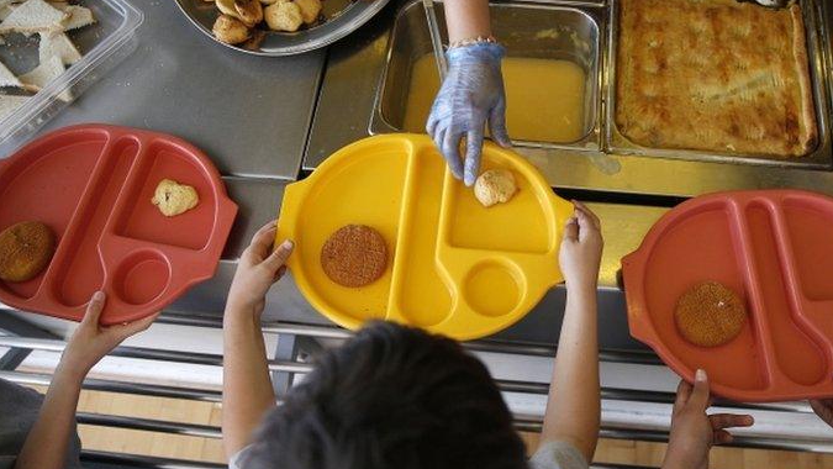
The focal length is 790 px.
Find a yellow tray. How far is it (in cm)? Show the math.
Position in the image: (427, 237)
Edge pixels: (281, 212), (555, 259)
Span in the image = sqrt((555 - 281)^2 + (259 - 212)^2) = 278 px
Physical span ≈ 37.3 cm
Distance = focal length * physical span / span in the image = 790 * 37.3 / 278 = 106.0 cm
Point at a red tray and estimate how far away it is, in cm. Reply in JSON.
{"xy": [783, 291], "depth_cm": 103.3}
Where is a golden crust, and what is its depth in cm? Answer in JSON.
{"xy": [705, 54], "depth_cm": 123.6}
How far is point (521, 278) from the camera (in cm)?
102.3
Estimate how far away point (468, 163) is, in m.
1.044
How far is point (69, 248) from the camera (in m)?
1.039
